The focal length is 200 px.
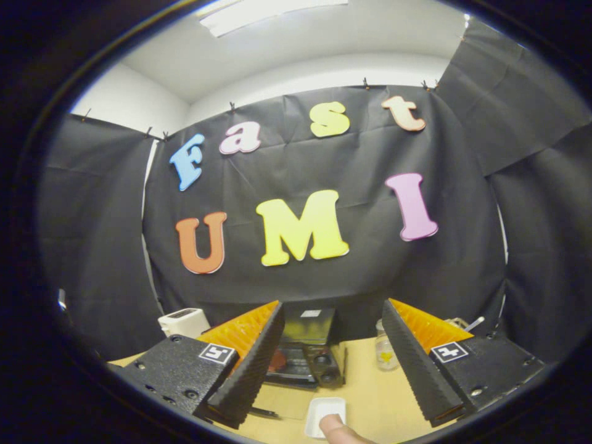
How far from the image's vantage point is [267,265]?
0.786 m

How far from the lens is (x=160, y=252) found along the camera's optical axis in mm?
835

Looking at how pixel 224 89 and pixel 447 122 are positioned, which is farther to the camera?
pixel 224 89

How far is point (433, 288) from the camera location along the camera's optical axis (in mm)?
603

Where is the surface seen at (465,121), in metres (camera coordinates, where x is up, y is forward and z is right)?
(0.598, 0.590, 0.808)

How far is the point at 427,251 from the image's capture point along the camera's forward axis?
643 millimetres

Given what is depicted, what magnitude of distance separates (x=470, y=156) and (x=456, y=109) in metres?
0.337

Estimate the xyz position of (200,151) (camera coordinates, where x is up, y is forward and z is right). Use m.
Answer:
(0.436, 0.949, -0.543)

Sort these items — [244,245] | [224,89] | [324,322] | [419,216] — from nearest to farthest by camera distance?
[324,322] < [419,216] < [244,245] < [224,89]

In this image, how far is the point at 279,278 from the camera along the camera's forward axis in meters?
0.766

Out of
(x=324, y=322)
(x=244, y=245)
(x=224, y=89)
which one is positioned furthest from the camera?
(x=224, y=89)

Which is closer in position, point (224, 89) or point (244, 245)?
point (244, 245)

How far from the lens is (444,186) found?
0.671 metres

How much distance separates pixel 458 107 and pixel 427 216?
73.6 centimetres

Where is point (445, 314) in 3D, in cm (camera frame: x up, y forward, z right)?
(-43.9, 55.6, 59.3)

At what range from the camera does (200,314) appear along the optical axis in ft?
2.334

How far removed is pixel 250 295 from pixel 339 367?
526 mm

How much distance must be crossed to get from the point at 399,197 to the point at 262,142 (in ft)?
2.278

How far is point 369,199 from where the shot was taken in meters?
0.741

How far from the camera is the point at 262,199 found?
840mm

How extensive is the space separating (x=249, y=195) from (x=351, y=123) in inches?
24.17

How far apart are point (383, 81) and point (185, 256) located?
158.3 centimetres

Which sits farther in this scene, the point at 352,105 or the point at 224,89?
the point at 224,89
